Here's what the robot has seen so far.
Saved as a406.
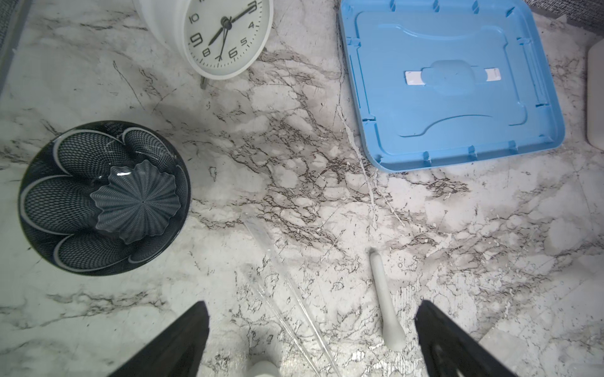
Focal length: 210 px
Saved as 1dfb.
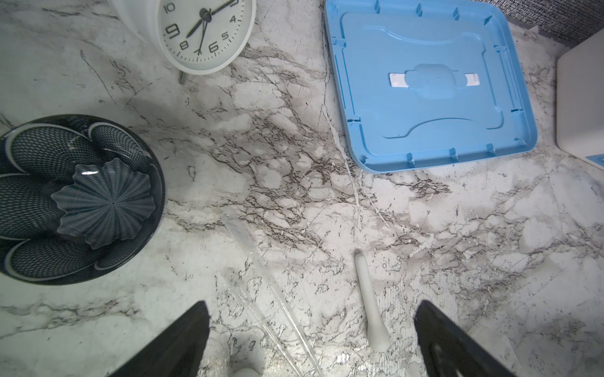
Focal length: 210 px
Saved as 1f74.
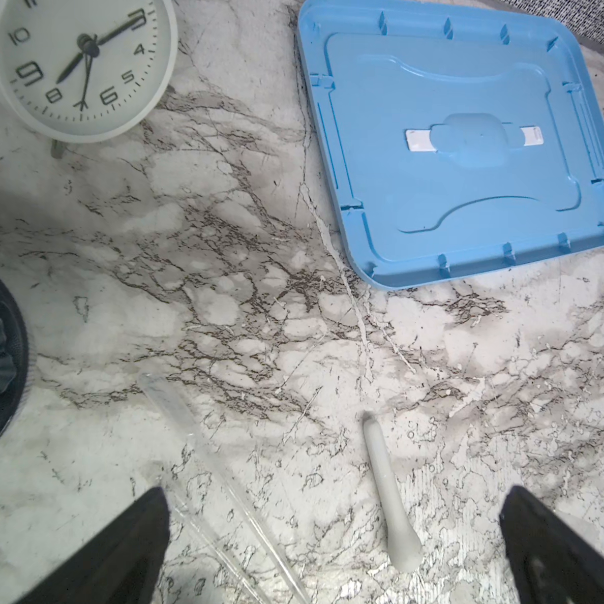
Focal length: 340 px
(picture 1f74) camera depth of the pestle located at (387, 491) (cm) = 24.7
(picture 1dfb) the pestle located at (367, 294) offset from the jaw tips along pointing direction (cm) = 10.7
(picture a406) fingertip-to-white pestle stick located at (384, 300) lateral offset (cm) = right by 8.7
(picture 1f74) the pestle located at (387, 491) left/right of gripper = right
